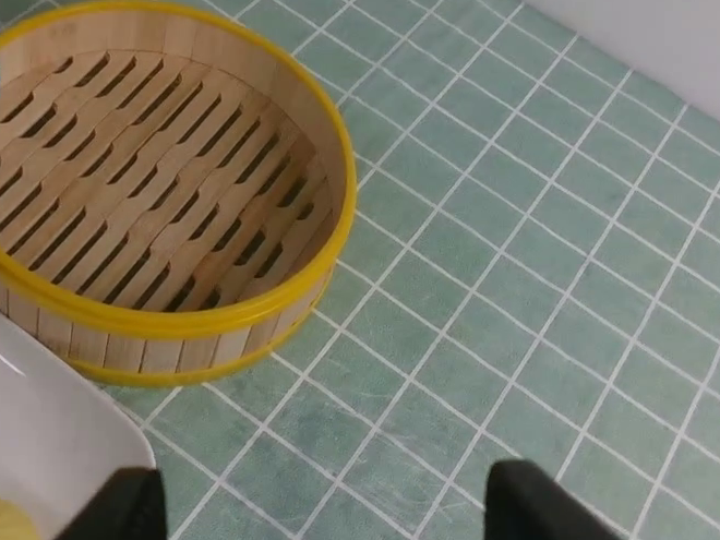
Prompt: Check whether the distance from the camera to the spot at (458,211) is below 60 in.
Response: yep

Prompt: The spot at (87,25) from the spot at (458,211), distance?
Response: 10.2 in

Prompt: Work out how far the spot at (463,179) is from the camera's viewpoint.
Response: 26.3 in

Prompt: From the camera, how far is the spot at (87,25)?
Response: 22.9 in

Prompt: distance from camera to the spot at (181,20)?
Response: 23.4 in

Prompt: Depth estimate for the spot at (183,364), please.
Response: 19.9 in

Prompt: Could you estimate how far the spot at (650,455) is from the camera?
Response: 23.0 in

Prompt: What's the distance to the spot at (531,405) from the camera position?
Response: 22.9 in

